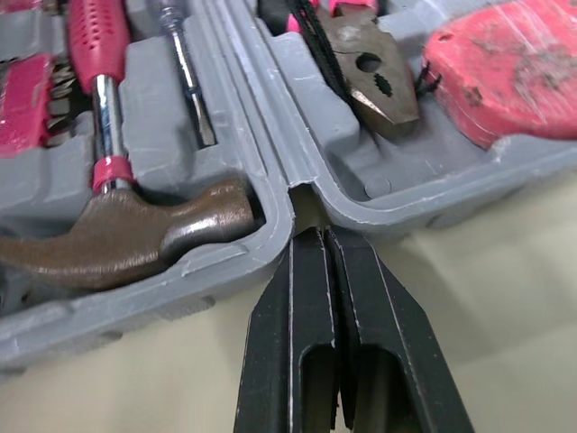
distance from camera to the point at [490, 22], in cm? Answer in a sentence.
The point at [490, 22] sits 11 cm from the camera.
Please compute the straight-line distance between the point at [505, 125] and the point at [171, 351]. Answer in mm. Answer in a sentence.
The direct distance between the point at [505, 125] and the point at [171, 351] works out to 116 mm.
